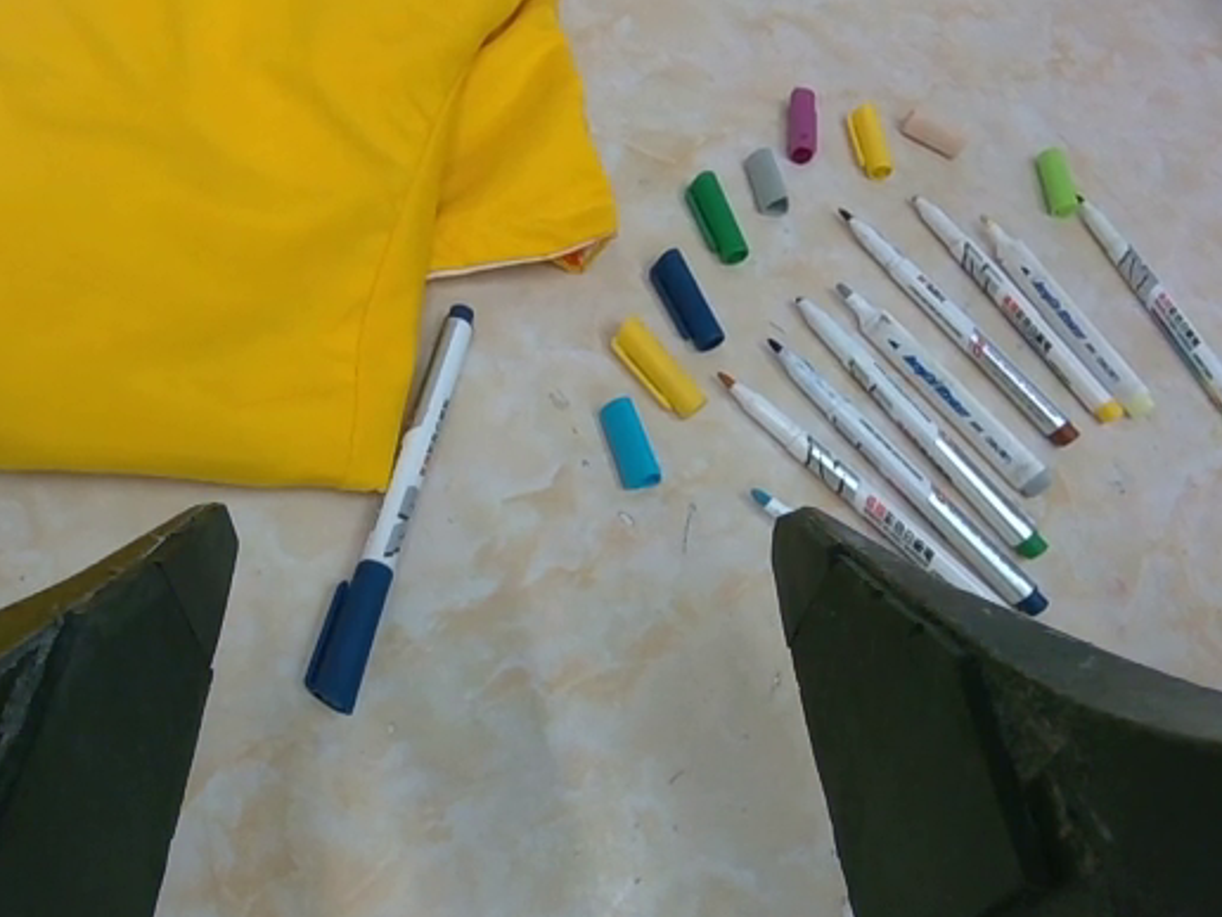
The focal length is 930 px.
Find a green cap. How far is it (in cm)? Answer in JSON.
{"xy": [706, 197], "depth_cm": 38.2}
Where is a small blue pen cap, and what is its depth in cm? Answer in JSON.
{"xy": [673, 283], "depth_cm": 35.2}
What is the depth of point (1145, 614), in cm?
34.5
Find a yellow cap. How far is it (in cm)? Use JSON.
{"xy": [638, 347], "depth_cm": 33.1}
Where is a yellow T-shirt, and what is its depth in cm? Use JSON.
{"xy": [117, 133], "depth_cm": 25.9}
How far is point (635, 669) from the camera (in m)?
0.278
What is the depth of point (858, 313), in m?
0.378
